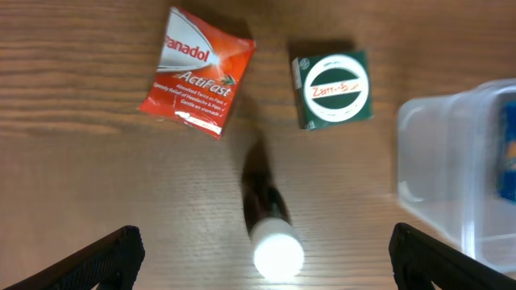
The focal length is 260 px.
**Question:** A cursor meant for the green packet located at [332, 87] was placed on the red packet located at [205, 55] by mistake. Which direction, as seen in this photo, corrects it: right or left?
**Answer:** right

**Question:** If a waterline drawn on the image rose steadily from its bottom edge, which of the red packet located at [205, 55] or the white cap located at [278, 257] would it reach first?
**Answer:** the white cap

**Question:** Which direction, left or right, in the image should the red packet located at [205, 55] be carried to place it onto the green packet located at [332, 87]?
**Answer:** right

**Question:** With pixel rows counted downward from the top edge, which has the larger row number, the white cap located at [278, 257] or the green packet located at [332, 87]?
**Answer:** the white cap

